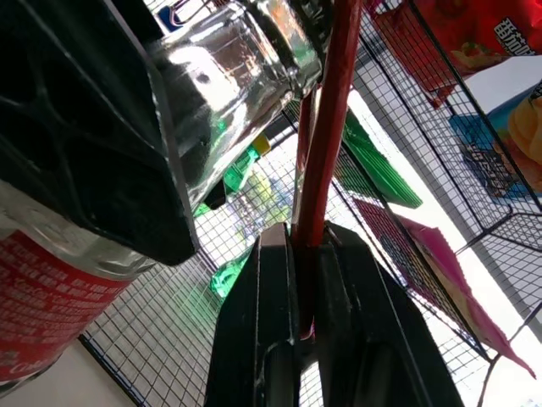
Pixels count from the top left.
(1) Measure the straight-line distance from the red bottle opener seen at x=326, y=127 to pixel x=527, y=137.
Solution: 393 millimeters
(2) Which sits further from the lens, pixel x=519, y=127 or pixel x=335, y=91?
Solution: Pixel x=519, y=127
(3) quick check: pixel x=380, y=309 or pixel x=538, y=95 closer to cam?
Solution: Pixel x=380, y=309
(4) Tell which is farther away: pixel x=527, y=137 or the red bottle opener seen at x=326, y=127.
Solution: Pixel x=527, y=137
(5) How far would I have to move to get from pixel x=519, y=127 to pixel x=380, y=309 in a straight line?
Solution: 403 millimeters
(6) What distance separates pixel x=81, y=295 from the camera?
Solution: 81 millimeters
(7) Distance from pixel x=538, y=95 to pixel x=81, y=295?
Solution: 423 millimeters
(8) What's the depth to pixel x=53, y=265?
Solution: 74 millimeters
